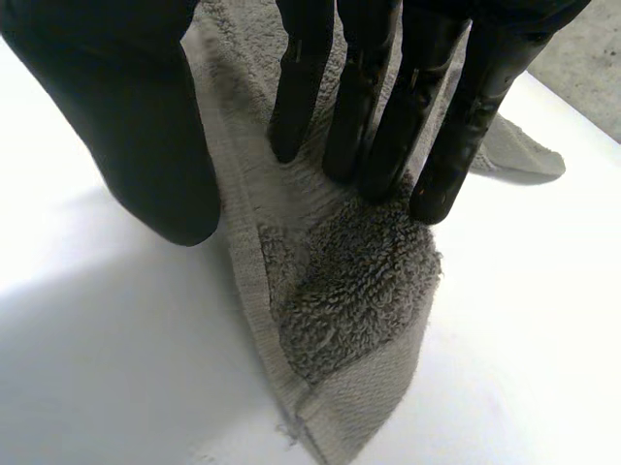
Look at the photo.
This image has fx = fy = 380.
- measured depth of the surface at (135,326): 17.4 cm
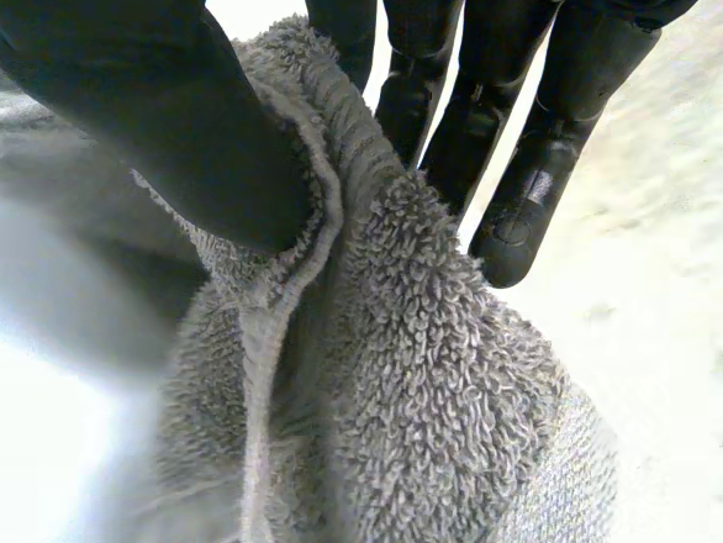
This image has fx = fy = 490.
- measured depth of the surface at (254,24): 63.0 cm
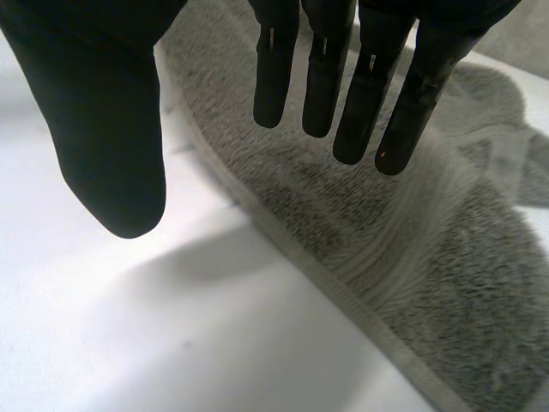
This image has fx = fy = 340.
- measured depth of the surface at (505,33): 59.4 cm
